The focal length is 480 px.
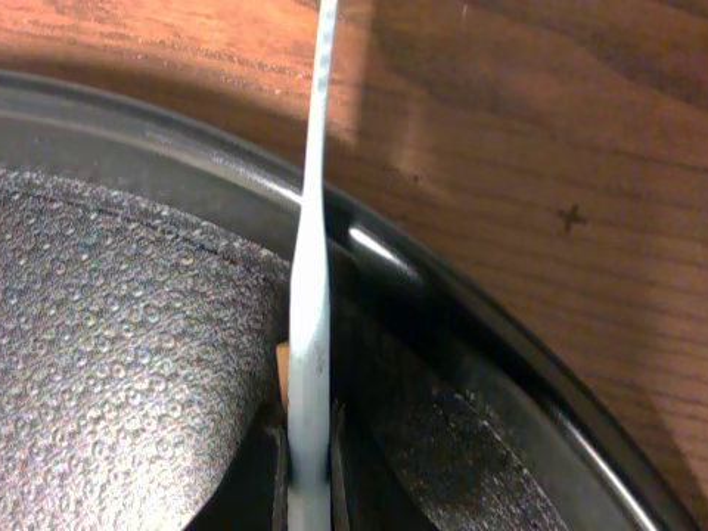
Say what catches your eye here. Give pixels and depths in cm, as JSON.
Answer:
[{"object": "white plastic utensil", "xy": [311, 251], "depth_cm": 9.0}]

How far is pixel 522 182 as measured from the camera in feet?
0.343

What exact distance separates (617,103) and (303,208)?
7.0 centimetres

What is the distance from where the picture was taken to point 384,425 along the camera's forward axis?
10.0 centimetres

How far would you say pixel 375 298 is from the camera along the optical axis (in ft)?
0.321

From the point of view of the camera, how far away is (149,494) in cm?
9.9

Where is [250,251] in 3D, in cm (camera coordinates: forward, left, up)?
(9.9, 2.2, 0.3)

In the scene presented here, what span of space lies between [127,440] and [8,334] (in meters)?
0.036

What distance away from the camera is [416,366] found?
100 mm

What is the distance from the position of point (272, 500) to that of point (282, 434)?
2.1 centimetres

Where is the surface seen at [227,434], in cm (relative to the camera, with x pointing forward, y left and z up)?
(10.0, 2.7, -3.6)

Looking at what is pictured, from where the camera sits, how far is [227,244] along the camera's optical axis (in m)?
0.099

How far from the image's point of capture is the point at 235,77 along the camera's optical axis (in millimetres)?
105

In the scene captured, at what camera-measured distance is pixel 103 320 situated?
0.100 metres

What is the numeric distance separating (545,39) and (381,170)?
0.044m
